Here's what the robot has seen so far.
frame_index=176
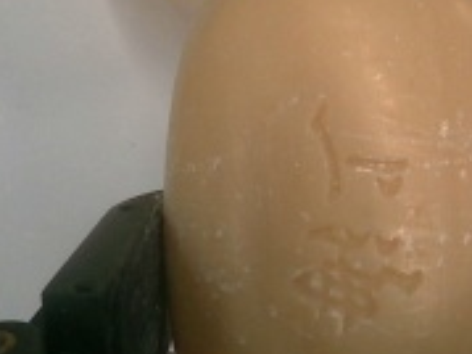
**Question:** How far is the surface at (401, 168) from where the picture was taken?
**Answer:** 7.3 centimetres

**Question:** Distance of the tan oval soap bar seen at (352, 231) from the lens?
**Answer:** 7.3 centimetres

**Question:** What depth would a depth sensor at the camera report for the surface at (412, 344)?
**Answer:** 7.2 centimetres

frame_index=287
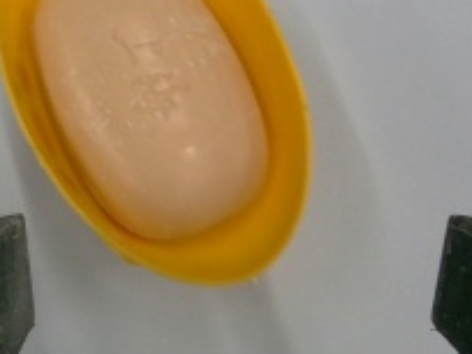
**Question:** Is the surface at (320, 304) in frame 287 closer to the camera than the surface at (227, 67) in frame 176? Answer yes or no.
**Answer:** no

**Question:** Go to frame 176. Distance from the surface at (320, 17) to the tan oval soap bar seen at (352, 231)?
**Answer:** 3.0 centimetres

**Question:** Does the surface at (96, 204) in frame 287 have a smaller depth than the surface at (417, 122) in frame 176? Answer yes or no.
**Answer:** no

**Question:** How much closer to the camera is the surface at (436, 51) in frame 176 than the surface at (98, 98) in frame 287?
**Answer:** 6.2 centimetres

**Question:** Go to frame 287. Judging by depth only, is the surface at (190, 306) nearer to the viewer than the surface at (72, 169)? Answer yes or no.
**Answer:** no

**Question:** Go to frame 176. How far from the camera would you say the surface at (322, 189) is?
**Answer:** 7.5 centimetres

